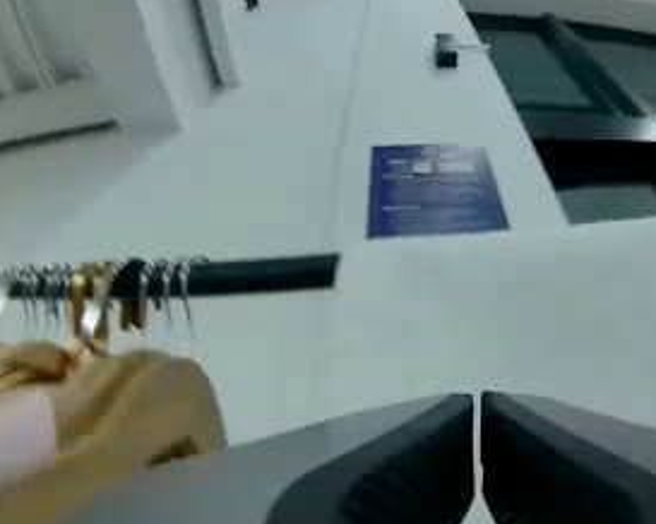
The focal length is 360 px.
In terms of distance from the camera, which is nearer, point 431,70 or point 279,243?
point 279,243

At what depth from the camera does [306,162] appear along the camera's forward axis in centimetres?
93.0

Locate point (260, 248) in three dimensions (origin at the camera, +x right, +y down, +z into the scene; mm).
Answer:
(-137, -26, 782)

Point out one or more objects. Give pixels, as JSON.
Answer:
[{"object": "cloth", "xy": [623, 308]}]

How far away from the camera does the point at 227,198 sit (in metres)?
0.900

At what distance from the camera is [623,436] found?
6.2cm

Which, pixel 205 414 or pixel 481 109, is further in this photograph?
pixel 481 109

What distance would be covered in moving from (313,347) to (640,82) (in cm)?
300.2

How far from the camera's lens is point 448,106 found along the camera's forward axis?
3.264 feet

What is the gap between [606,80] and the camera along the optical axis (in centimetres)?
157.5

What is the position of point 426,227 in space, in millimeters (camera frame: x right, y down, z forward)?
(195, -70, 723)

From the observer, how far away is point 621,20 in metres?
2.135

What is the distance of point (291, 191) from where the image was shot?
0.874m

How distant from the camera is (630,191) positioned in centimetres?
121.9

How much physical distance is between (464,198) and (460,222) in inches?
3.00

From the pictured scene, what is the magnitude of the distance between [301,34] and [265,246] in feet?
4.051

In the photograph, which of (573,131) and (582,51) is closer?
(573,131)

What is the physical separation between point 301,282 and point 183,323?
21.18 inches
